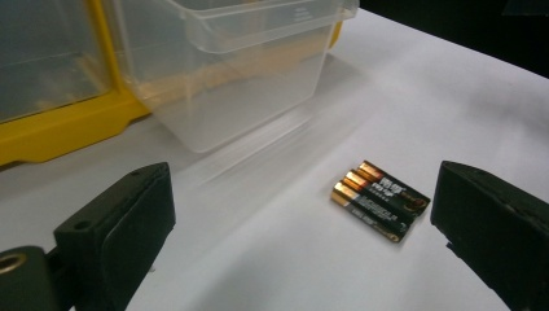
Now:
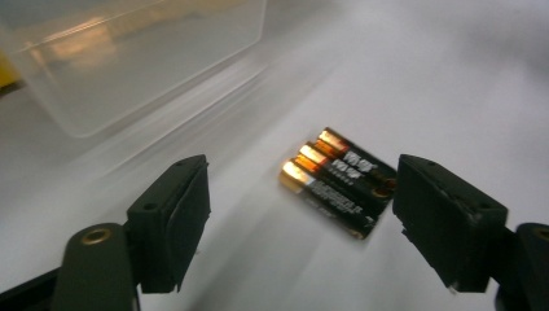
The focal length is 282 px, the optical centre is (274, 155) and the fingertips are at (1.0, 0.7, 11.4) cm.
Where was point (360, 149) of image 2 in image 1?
[392, 177]
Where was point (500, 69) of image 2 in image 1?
[501, 128]
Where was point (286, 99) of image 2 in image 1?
[330, 140]
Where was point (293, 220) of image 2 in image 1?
[342, 226]
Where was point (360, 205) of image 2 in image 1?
[395, 214]
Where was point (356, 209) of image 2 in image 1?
[393, 217]
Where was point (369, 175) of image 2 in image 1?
[400, 195]
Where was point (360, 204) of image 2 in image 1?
[395, 213]
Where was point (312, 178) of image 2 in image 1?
[357, 194]
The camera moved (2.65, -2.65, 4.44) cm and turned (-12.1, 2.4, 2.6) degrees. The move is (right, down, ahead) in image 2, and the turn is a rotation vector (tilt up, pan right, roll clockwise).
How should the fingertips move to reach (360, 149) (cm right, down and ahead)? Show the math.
In image 1: (392, 177)
Lens distortion: small
Corrected for the turn = (392, 177) rotated by (12.1, -2.4, -2.6) degrees = (379, 112)
Shift in y = 112 − 149 = -37 px
Pixels from centre = 112 − 155 = -43 px
Depth = (focal length × move down − pixels from centre × move ahead) ÷ shift = (282 × (-2.65) − (-43) × 4.44) ÷ (-37) = (-747.3 − (-190.92)) ÷ (-37) = -556.38 ÷ (-37) = 15.0 cm
Right of the camera = (x − centre x) × depth ÷ focal length = (360 − 274) × 15.0 ÷ 282 = 4.6 cm
Down from the camera = (y − centre y) × depth ÷ focal length = (149 − 155) × 15.0 ÷ 282 = -0.3 cm
Offset = (right, down, depth) − fingertips = (4.6, -0.3, 15.0) − (1.0, 0.7, 11.4) = (3.6, -1.0, 3.6) cm
Is that point where the fingertips would close? no
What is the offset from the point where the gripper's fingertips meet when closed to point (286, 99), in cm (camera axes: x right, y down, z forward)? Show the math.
In image 1: (330, 140)
Lens distortion: small
Corrected for the turn = (330, 140) rotated by (12.1, -2.4, -2.6) degrees = (317, 77)
Shift in x = 317 − 286 = 31 px
Pixels from centre = 317 − 274 = 43 px
Depth = (focal length × move right − pixels from centre × move ahead) ÷ shift = (282 × 2.65 − 43 × 4.44) ÷ 31 = (747.3 − 190.92) ÷ 31 = 556.38 ÷ 31 = 17.9 cm
Right of the camera = (x − centre x) × depth ÷ focal length = (286 − 274) × 17.9 ÷ 282 = 0.8 cm
Down from the camera = (y − centre y) × depth ÷ focal length = (99 − 155) × 17.9 ÷ 282 = -3.6 cm
Offset = (right, down, depth) − fingertips = (0.8, -3.6, 17.9) − (1.0, 0.7, 11.4) = (-0.2, -4.3, 6.5) cm
Is that point where the fingertips would close? no
